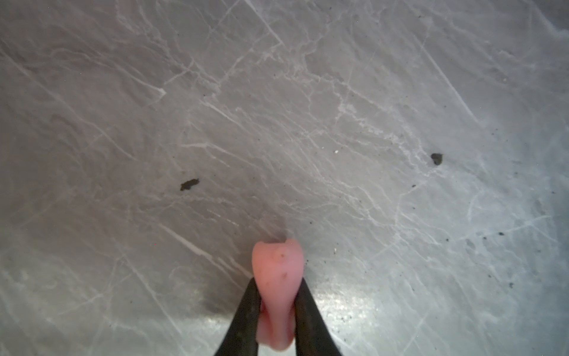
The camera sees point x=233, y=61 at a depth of 11.0 cm.
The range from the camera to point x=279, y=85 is 11.2 cm.
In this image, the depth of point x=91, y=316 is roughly 10.4 cm.
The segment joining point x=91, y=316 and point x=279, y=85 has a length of 15.2 cm.
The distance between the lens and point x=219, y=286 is 10.9 cm.
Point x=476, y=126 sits 12.0 cm from the camera.
